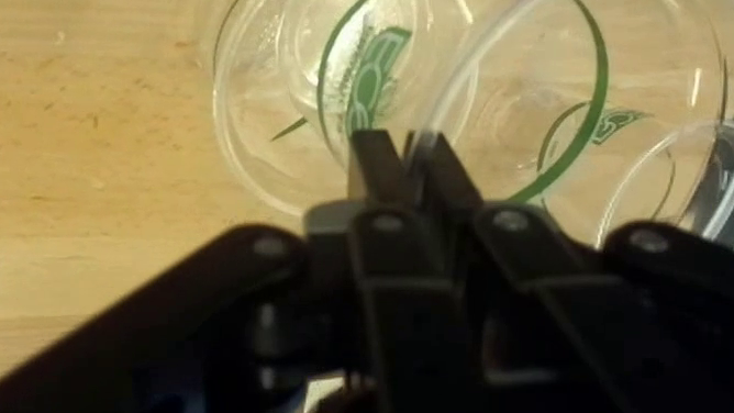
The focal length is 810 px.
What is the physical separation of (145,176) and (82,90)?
4.8 cm

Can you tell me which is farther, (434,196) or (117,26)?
(117,26)

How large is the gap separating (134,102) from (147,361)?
0.26 m

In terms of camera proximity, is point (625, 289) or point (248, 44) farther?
point (248, 44)

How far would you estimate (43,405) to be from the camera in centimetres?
8.5

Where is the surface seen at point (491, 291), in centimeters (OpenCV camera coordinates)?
(1.8, 1.2, 12.2)

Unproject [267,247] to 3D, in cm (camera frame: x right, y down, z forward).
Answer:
(-1.5, 0.6, 11.7)

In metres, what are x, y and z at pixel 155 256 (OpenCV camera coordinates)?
(-0.097, 0.023, 0.364)

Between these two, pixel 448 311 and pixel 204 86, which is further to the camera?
pixel 204 86

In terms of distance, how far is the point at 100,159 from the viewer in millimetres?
335

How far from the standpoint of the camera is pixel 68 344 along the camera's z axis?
0.312ft

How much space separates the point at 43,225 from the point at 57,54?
7.6 cm

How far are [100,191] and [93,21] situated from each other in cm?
7.4

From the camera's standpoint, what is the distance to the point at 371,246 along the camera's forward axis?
0.12 metres

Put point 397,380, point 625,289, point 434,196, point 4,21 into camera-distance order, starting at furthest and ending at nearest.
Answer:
point 4,21 → point 434,196 → point 625,289 → point 397,380

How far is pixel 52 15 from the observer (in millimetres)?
304

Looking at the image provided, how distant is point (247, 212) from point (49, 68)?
0.11 meters

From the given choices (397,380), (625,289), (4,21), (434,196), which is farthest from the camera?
(4,21)

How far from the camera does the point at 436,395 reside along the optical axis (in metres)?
0.08

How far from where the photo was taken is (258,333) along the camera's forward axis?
11.8 cm

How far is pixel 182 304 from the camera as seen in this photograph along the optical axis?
0.10m

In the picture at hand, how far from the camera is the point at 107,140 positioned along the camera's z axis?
0.33 m

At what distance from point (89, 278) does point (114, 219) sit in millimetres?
30
